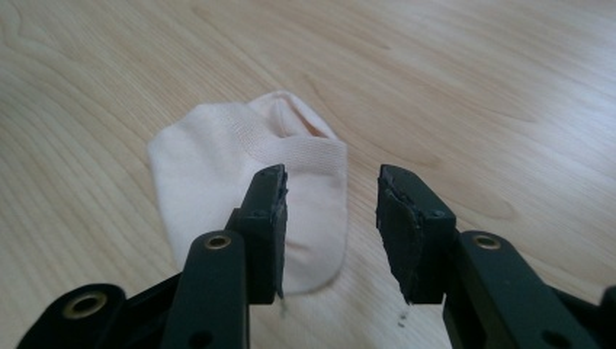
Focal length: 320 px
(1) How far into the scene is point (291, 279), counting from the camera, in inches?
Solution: 5.2 in
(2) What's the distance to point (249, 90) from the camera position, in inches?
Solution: 7.7 in
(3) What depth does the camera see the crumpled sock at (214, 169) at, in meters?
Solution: 0.144 m
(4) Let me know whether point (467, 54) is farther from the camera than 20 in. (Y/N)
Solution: N
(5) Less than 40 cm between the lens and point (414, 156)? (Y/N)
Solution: Y
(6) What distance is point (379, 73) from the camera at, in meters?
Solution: 0.201 m
